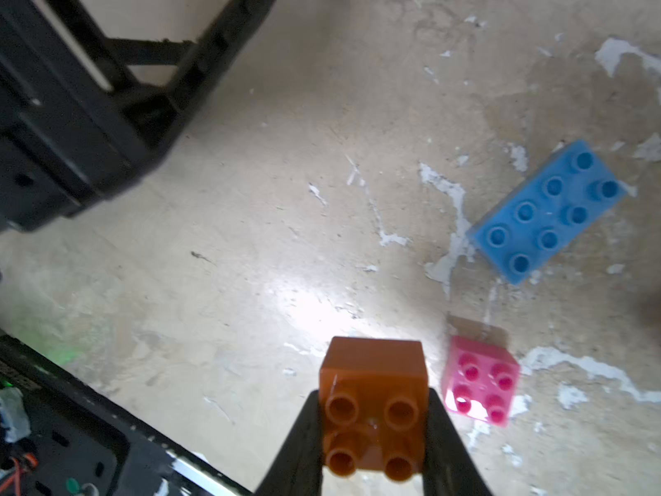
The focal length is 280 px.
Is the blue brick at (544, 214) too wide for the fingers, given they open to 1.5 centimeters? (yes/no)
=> yes
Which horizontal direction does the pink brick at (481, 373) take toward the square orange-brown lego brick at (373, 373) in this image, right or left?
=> left
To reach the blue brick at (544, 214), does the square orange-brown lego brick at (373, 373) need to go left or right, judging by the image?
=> right
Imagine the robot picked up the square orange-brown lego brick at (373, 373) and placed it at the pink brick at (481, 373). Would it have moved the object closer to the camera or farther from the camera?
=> farther
